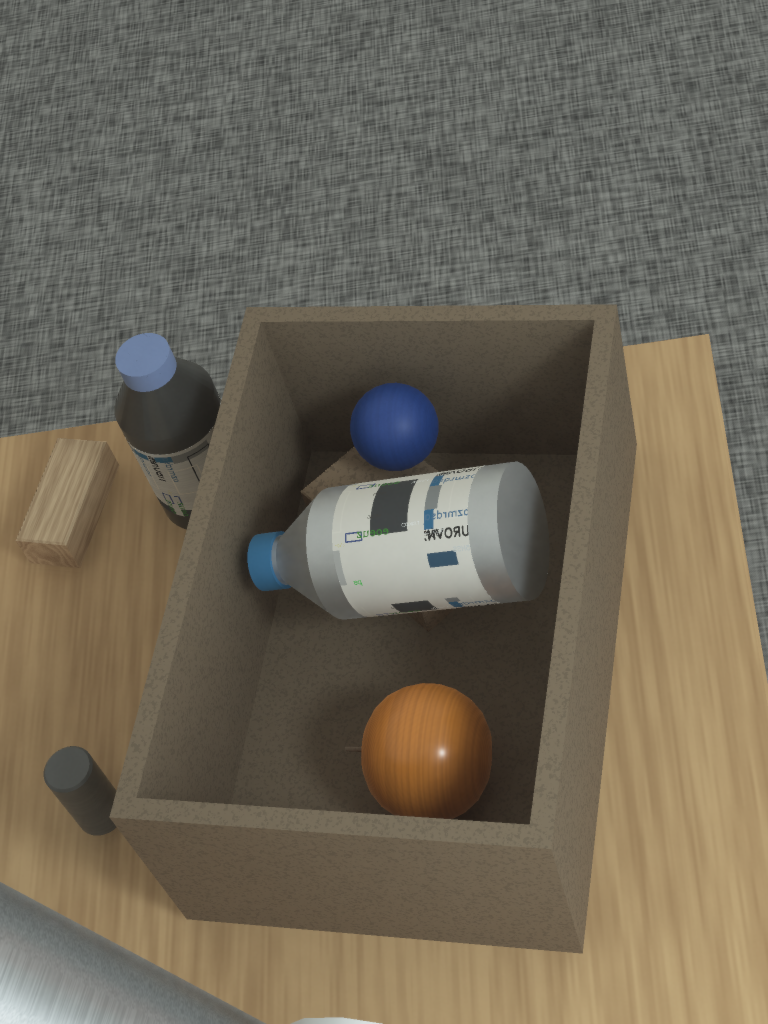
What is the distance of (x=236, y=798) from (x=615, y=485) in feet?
0.836

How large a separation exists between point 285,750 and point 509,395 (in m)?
0.227

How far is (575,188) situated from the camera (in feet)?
6.979

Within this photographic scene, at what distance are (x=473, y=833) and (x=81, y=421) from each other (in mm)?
1399

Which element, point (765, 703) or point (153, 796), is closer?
point (153, 796)

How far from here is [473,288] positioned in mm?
2069

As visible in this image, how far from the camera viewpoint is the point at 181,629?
0.846 m

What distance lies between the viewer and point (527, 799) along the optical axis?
88.6 cm

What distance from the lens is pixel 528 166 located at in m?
2.164

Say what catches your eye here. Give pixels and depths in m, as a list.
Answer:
- bottle (413,544): 0.847 m

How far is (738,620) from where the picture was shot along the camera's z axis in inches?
36.35

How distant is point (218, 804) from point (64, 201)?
1.639 m

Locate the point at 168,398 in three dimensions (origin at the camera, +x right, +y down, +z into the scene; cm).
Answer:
(-11.6, -6.1, 94.9)

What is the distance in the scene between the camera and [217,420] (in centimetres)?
91.4

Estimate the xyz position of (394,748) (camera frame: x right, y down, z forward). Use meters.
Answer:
(0.005, 0.113, 0.844)

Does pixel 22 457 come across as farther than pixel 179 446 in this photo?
Yes

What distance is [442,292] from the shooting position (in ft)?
6.807
